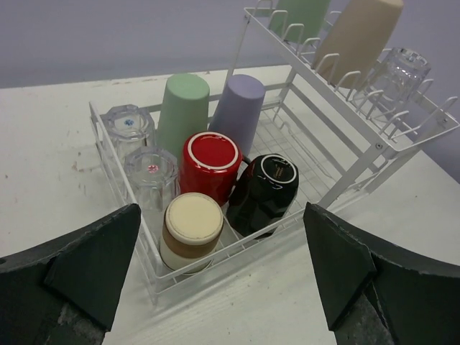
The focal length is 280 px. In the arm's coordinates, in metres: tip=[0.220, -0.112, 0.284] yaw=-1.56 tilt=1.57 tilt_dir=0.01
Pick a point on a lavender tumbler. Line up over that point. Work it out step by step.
Lavender tumbler: pixel (235, 118)
Where the gripper would land: (177, 336)
Gap right in the picture ~ 0.043 m
Gap up in the picture ~ 0.270 m
Picture right, in the arm's axes = (cos(yaw), sin(yaw)) = (cos(-1.56), sin(-1.56)) = (0.011, -1.000)
Picture up, in the arm's axes = (-sin(yaw), cos(yaw)) = (1.000, 0.011)
Move = gap right * picture right + gap up * picture up = 0.043 * (0.011, -1.000) + 0.270 * (1.000, 0.011) = (0.270, -0.040) m
New position = tip + move = (0.220, -0.112) + (0.270, -0.040) = (0.490, -0.152) m
Distance to move = sqrt(0.270**2 + (-0.040)**2) = 0.273 m
Lined up before moving (within 0.02 m)? 0.273 >= 0.02, so no
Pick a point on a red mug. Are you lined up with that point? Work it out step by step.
Red mug: pixel (211, 156)
Where the gripper would land: (177, 336)
Gap right in the picture ~ 0.011 m
Gap up in the picture ~ 0.186 m
Picture right, in the arm's axes = (cos(yaw), sin(yaw)) = (cos(-1.56), sin(-1.56)) = (0.011, -1.000)
Picture up, in the arm's axes = (-sin(yaw), cos(yaw)) = (1.000, 0.011)
Move = gap right * picture right + gap up * picture up = 0.011 * (0.011, -1.000) + 0.186 * (1.000, 0.011) = (0.186, -0.009) m
New position = tip + move = (0.220, -0.112) + (0.186, -0.009) = (0.406, -0.121) m
Distance to move = sqrt(0.186**2 + (-0.009)**2) = 0.186 m
Lined up (within 0.02 m)? 0.186 >= 0.02, so no
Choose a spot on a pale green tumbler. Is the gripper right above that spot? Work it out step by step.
Pale green tumbler: pixel (185, 98)
Where the gripper would land: (177, 336)
Gap right in the picture ~ -0.033 m (measured parallel to the ground, though from here the point appears right of the landing spot)
Gap up in the picture ~ 0.241 m
Picture right, in the arm's axes = (cos(yaw), sin(yaw)) = (cos(-1.56), sin(-1.56)) = (0.011, -1.000)
Picture up, in the arm's axes = (-sin(yaw), cos(yaw)) = (1.000, 0.011)
Move = gap right * picture right + gap up * picture up = -0.033 * (0.011, -1.000) + 0.241 * (1.000, 0.011) = (0.241, 0.036) m
New position = tip + move = (0.220, -0.112) + (0.241, 0.036) = (0.461, -0.076) m
Distance to move = sqrt(0.241**2 + 0.036**2) = 0.244 m
Lined up (within 0.02 m)? 0.244 >= 0.02, so no
